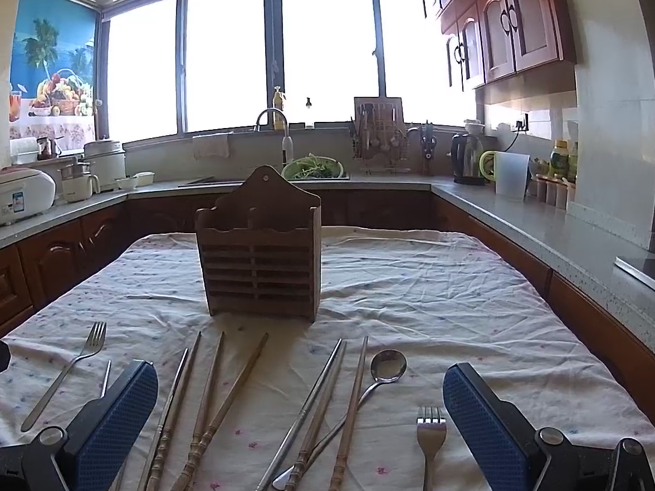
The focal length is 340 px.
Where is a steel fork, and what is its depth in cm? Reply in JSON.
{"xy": [55, 382], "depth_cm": 26.9}
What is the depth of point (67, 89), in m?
1.68
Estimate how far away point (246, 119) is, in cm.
205.3
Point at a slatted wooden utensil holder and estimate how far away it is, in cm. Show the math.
Pixel: (261, 261)
Edge pixels: (257, 314), (259, 167)
Apparent span = √((259 − 257)² + (314 − 167)²) = 147 px
True span ≈ 19.1 cm
Distance from the camera = focal length × true span ÷ apparent span = 340 × 19.1 ÷ 147 = 44.2 cm
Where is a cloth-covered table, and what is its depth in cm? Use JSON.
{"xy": [459, 289], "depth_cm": 46.9}
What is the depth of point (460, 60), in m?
1.40
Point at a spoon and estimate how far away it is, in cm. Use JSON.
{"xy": [387, 365], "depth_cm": 31.6}
